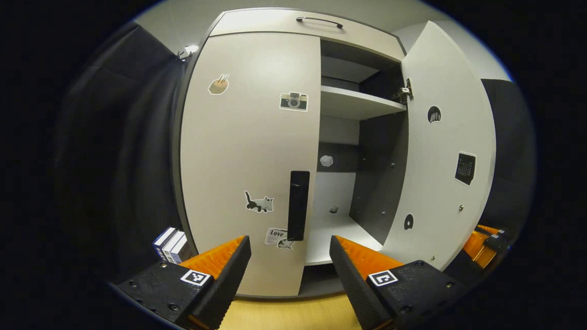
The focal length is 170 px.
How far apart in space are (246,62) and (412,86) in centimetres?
37.8

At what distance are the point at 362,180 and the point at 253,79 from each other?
0.521m

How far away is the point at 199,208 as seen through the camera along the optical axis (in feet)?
0.859

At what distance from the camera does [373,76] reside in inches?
16.97

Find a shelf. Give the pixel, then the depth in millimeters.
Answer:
(353,105), 372 millimeters

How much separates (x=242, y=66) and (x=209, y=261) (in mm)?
325

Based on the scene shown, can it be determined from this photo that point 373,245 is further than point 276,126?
Yes

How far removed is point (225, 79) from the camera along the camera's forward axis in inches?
9.38

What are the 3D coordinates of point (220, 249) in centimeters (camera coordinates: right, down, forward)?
(-6.0, 8.0, 10.9)

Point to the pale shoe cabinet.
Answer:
[271,23]

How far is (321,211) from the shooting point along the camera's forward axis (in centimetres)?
67.1

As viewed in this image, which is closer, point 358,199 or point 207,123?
point 207,123

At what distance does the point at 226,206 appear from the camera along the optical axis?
27.1 centimetres

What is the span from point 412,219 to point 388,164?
19.1cm

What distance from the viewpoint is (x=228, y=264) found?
0.287 feet

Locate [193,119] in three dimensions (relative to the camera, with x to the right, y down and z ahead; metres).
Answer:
(-0.175, -0.092, 0.238)

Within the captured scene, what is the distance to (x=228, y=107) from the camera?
247 millimetres

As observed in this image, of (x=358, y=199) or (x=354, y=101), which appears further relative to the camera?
(x=358, y=199)

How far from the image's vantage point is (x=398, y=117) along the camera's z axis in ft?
1.161
